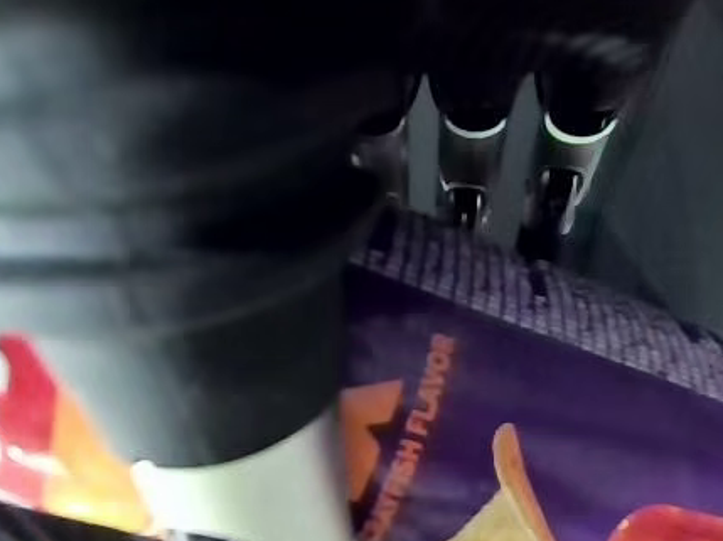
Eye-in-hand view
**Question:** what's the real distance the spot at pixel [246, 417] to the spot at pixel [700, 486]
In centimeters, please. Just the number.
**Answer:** 7.9

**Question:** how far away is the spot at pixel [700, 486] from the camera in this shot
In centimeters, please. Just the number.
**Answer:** 8.3

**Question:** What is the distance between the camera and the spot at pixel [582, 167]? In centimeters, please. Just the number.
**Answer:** 12.2

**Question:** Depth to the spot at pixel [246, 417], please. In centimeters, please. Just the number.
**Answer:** 6.1

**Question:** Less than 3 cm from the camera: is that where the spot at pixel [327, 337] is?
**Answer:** no

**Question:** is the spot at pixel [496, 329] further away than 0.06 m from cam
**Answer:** yes

